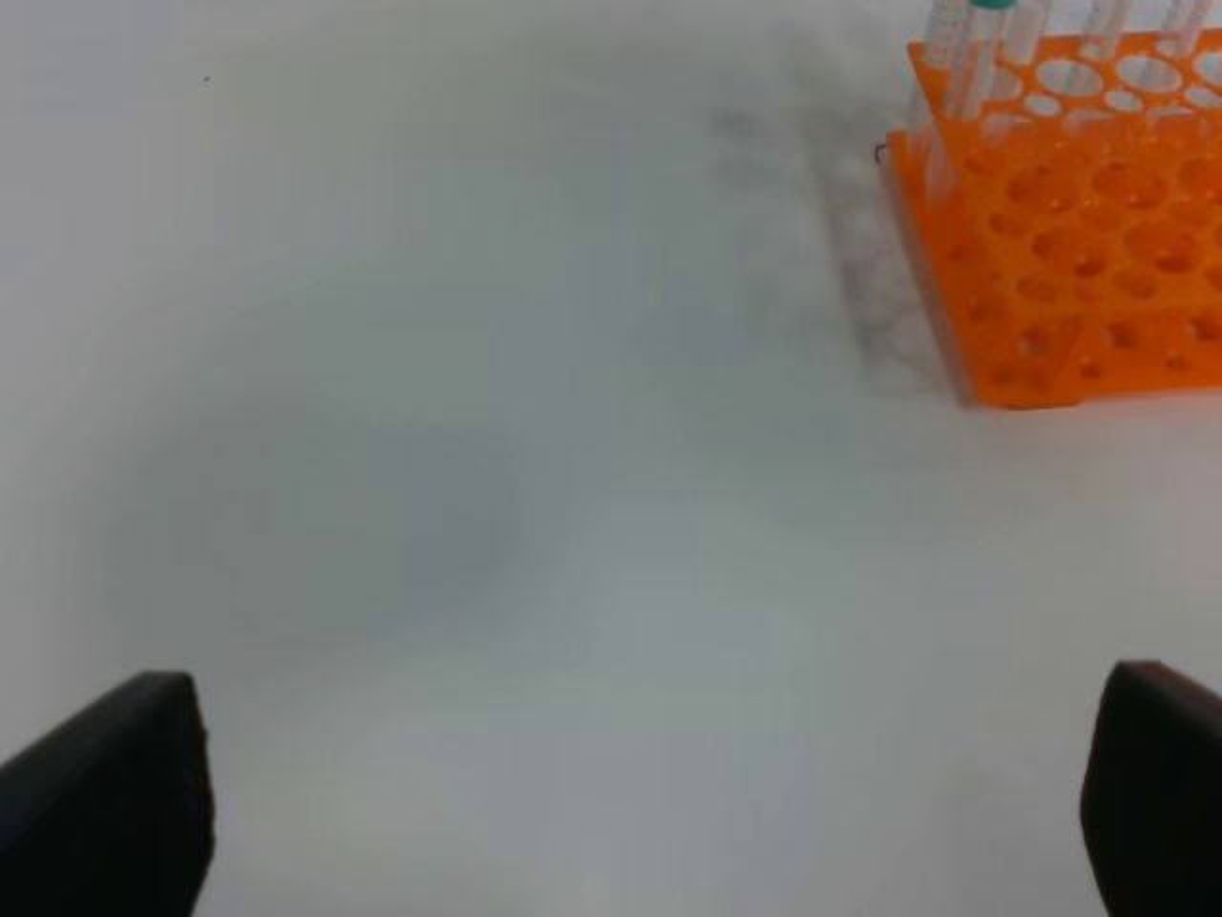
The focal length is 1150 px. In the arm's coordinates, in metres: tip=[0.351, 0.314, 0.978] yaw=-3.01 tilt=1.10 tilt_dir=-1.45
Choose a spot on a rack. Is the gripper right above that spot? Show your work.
Rack: at (1087, 230)
Spot straight below the gripper: below the picture
Gap right in the picture ≈ 0.160 m
Gap up in the picture ≈ 0.259 m
Picture right, in the arm's axes = (cos(yaw), sin(yaw)) = (cos(-3.01), sin(-3.01)) = (-0.991, -0.131)
Picture up, in the arm's axes = (-sin(yaw), cos(yaw)) = (0.131, -0.991)
Move = gap right · picture right + gap up · picture up = 0.160 · (-0.991, -0.131) + 0.259 · (0.131, -0.991) = (-0.125, -0.278) m
Goal = tip + move = (0.351, 0.314) + (-0.125, -0.278) = (0.226, 0.036) m
Length of the move = √((-0.125)² + (-0.278)²) = 0.305 m
Lined up (within 0.02 m)? 0.305 ≥ 0.02, so no
